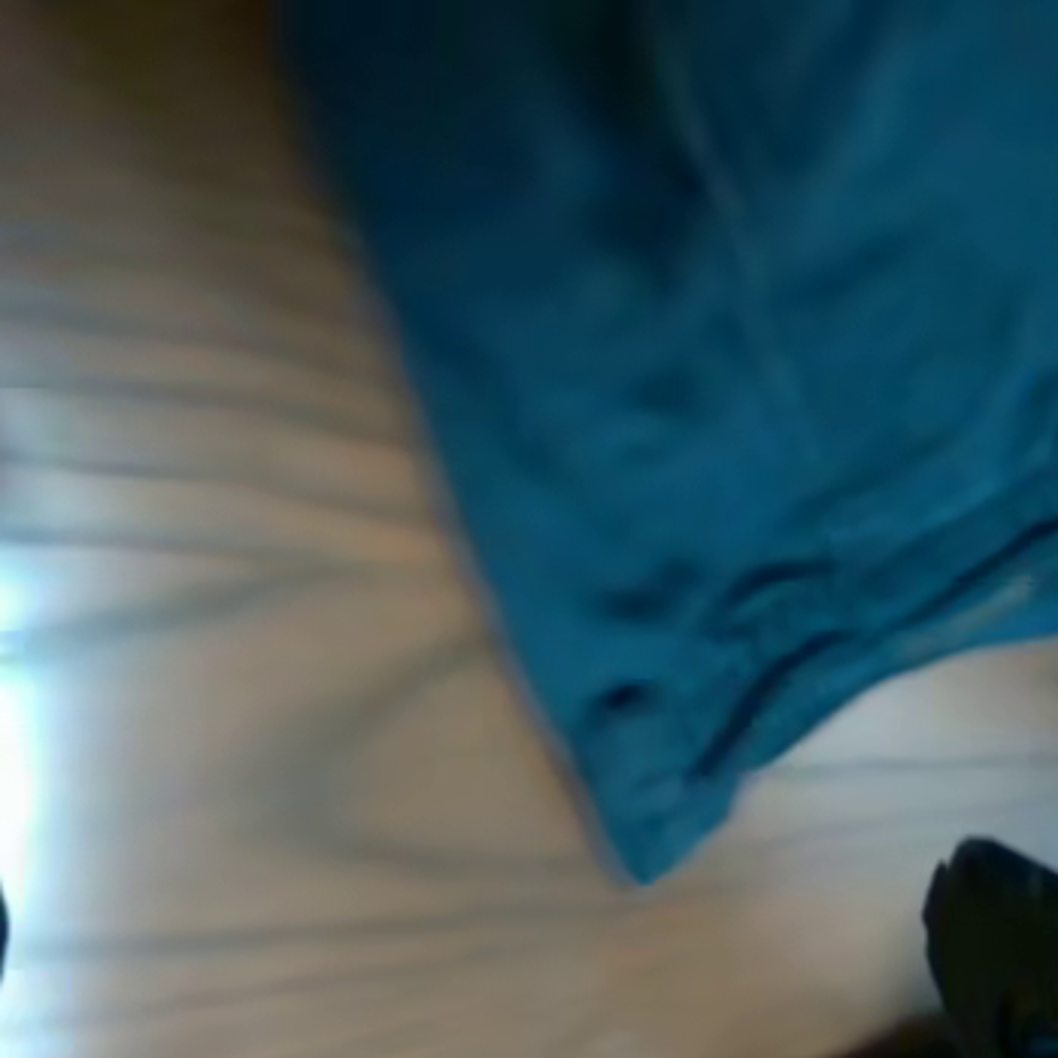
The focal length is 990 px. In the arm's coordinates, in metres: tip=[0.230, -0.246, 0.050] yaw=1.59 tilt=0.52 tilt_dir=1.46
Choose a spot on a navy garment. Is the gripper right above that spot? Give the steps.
Navy garment: pixel (868, 274)
Spot straight below the gripper: (248, 590)
Gap right in the picture ~ 0.115 m
Gap up in the picture ~ 0.034 m
Picture right, in the arm's axes = (cos(yaw), sin(yaw)) = (cos(1.59), sin(1.59)) = (-0.019, 1.000)
Picture up, in the arm's axes = (-sin(yaw), cos(yaw)) = (-1.000, -0.019)
Move = gap right * picture right + gap up * picture up = 0.115 * (-0.019, 1.000) + 0.034 * (-1.000, -0.019) = (-0.036, 0.114) m
Target = tip + move = (0.230, -0.246) + (-0.036, 0.114) = (0.194, -0.132) m
Distance to move = sqrt((-0.036)**2 + 0.114**2) = 0.120 m
Lined up (within 0.02 m)? 0.120 >= 0.02, so no
